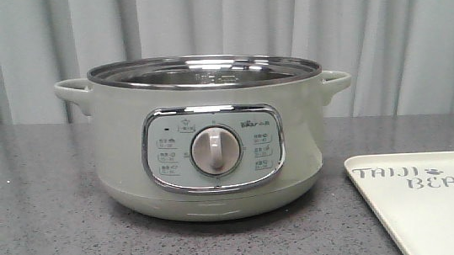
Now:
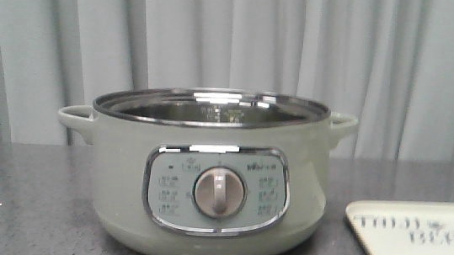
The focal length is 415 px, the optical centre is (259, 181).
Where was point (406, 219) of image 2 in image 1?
[404, 168]
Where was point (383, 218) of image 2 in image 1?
[382, 169]
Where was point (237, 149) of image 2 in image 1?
[230, 107]
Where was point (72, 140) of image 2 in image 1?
[72, 120]
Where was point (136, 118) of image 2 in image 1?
[130, 84]
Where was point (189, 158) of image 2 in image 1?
[183, 120]
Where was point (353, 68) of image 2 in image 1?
[346, 25]
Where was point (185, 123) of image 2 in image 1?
[178, 86]
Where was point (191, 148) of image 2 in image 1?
[185, 110]
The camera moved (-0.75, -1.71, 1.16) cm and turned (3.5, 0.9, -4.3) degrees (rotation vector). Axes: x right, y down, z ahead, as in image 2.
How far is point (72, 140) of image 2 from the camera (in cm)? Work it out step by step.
Match in image 1: (72, 120)
Lens distortion: small
Corrected for the turn = (72, 120) rotated by (-3.5, -0.9, 4.3) degrees = (70, 131)
Parallax in y = 131 - 140 = -9 px, too small to triangulate
Estimated depth: about 79.3 cm
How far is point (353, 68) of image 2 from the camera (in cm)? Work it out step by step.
Match in image 1: (346, 25)
Lens distortion: small
Corrected for the turn = (346, 25) rotated by (-3.5, -0.9, 4.3) degrees = (348, 60)
Parallax in y = 60 - 68 = -8 px, too small to triangulate
Estimated depth: about 76.6 cm
